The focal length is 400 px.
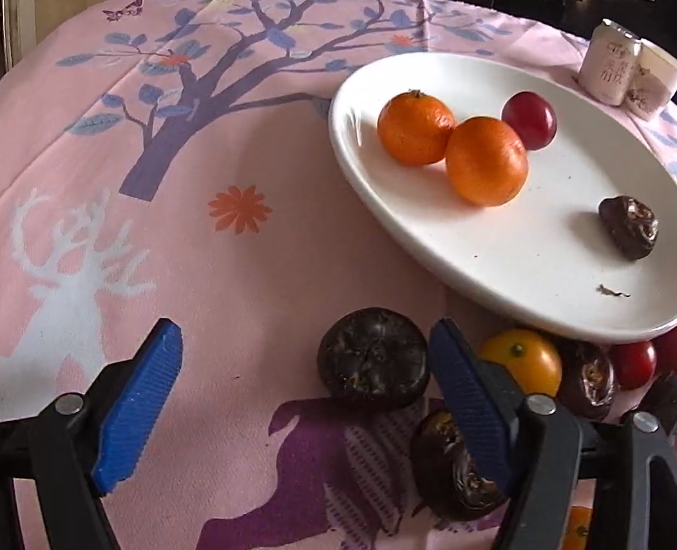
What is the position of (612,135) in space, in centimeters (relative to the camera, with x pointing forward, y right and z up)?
(25.3, 22.9, 10.4)

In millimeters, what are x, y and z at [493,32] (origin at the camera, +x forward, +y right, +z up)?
(412, 209, 302)

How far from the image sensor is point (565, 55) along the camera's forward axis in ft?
1.37

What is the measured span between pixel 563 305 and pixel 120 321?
0.665ft

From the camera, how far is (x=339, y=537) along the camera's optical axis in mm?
120

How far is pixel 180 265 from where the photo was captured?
0.573ft

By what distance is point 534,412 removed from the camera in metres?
0.07

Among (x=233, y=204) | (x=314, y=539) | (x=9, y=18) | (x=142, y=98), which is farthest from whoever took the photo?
(x=9, y=18)

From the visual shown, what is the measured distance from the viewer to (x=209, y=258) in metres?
0.18

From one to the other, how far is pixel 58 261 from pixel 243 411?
0.12 meters

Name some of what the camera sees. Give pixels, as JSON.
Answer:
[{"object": "white plate", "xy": [375, 193]}]

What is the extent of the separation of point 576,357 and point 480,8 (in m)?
0.55

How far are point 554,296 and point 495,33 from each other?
1.330 feet

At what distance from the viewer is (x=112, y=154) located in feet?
0.69

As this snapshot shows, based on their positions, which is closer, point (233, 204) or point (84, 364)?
point (84, 364)

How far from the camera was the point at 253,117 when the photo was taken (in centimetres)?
24.4

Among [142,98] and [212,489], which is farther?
[142,98]

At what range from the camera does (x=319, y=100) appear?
0.26 m
